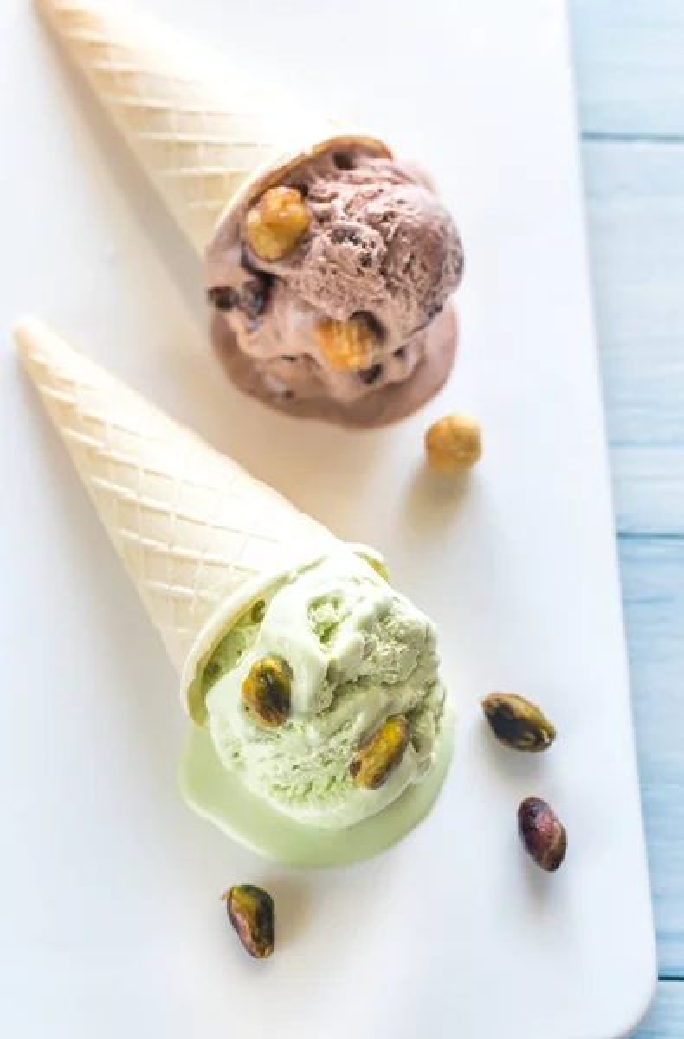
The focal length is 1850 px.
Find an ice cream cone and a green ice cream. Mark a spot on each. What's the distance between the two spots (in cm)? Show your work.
Ice cream cone: pixel (168, 506), depth ~ 43.4 cm
Green ice cream: pixel (329, 691), depth ~ 40.1 cm
Gap across the image ~ 5.5 cm
Depth gap = 43.4 - 40.1 = 3.3 cm
Distance = sqrt(gap across the image**2 + depth gap**2) = sqrt(5.5**2 + 3.3**2) = 6.4 cm
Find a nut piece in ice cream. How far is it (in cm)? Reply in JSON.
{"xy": [276, 224], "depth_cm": 42.6}
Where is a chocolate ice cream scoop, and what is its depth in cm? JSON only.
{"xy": [336, 288], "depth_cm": 42.7}
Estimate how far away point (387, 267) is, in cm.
42.6
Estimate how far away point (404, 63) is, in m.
0.49
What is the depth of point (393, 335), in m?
0.44
